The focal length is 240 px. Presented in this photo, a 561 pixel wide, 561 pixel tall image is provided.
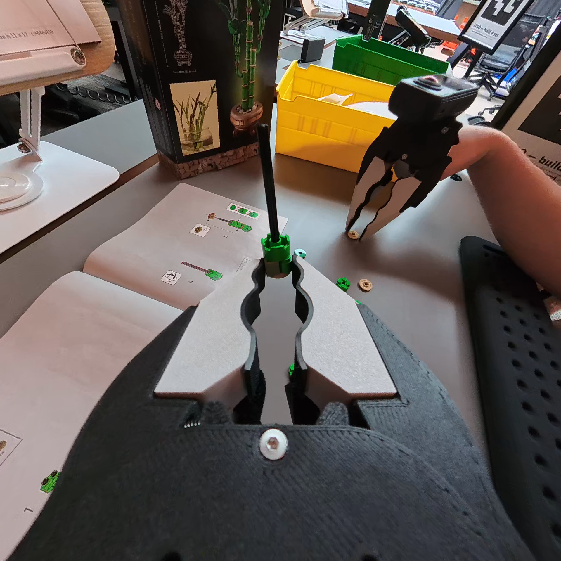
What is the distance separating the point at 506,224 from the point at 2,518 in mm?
546

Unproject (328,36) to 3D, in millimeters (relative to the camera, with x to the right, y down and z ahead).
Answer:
(240, -1217, 1173)

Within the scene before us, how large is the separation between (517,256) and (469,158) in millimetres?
151

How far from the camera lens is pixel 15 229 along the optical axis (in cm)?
26.3

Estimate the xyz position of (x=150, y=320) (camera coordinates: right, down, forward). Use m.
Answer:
(-0.123, 0.037, 0.222)

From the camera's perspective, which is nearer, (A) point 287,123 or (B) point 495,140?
(B) point 495,140

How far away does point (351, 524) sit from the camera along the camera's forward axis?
40mm

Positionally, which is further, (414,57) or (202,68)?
(414,57)

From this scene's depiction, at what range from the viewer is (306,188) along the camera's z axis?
0.412m

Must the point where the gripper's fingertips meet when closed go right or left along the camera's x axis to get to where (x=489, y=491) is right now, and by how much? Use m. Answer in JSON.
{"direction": "right", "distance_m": 0.042}

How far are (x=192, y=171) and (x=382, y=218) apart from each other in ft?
0.965

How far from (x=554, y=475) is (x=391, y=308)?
0.583 feet

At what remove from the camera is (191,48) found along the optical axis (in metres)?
0.271

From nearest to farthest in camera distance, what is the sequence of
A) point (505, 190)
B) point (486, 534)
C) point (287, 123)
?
point (486, 534) < point (505, 190) < point (287, 123)

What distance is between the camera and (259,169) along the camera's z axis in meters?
0.422

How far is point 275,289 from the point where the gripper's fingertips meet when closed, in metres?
0.127

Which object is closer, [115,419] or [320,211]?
[115,419]

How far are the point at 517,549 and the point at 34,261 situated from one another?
0.370 meters

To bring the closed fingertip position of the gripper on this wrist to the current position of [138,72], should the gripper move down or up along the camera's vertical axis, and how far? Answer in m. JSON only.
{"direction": "up", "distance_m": 0.242}

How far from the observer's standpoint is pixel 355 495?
0.043 meters

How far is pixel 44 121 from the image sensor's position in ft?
5.192

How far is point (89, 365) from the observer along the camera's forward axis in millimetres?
197

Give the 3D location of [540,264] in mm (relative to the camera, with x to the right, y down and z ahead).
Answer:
(334, -21, 303)

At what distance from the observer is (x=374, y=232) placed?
0.332 meters

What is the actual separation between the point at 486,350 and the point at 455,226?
0.813 ft

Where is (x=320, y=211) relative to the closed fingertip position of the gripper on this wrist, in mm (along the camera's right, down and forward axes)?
(64, -96, 225)

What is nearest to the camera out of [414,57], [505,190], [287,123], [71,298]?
[71,298]
